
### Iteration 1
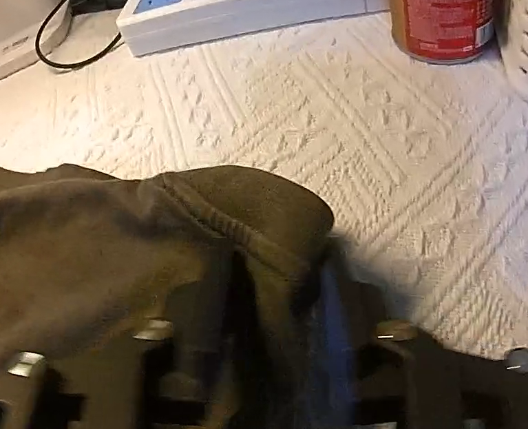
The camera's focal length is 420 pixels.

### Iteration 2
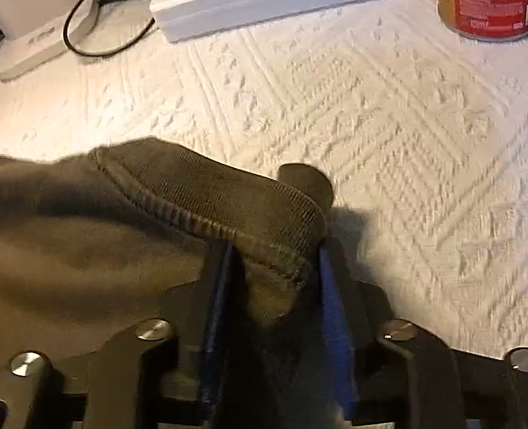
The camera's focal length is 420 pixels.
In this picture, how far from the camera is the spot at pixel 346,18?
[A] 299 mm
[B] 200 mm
B
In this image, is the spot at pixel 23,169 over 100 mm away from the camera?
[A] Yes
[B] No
A
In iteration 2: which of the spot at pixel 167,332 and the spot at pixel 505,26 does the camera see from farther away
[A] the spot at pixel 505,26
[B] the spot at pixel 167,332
A
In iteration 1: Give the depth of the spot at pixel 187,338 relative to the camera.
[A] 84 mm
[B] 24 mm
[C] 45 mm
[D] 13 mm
A
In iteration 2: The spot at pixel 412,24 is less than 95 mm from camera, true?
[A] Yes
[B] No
B
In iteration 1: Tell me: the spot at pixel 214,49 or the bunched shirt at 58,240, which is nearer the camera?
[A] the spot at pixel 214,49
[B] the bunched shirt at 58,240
B
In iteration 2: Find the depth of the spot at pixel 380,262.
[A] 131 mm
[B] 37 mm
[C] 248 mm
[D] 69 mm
A
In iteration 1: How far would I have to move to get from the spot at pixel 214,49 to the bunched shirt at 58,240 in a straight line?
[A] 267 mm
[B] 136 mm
B
